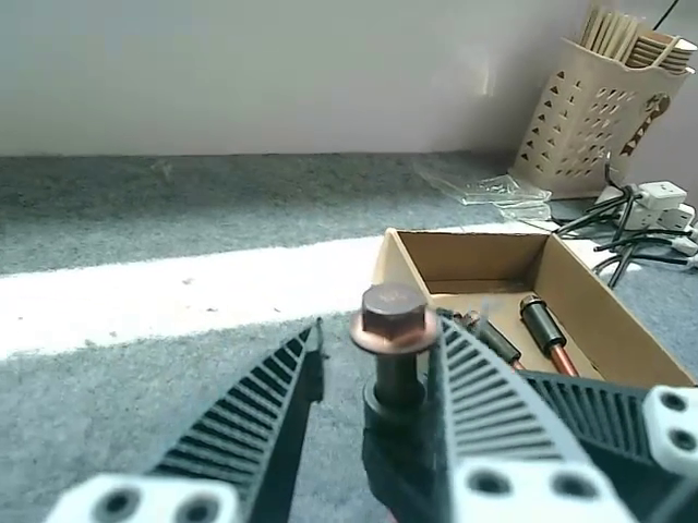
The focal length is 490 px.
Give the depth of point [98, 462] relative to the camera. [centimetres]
22.4 centimetres from the camera.
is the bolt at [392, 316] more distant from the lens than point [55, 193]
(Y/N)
N
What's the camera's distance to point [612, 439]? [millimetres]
About 113 millimetres.
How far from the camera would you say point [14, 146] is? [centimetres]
39.4 centimetres.
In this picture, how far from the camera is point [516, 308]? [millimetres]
Looks like 389 millimetres.
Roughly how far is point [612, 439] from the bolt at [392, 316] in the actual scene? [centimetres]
Straight line: 6.0 centimetres.
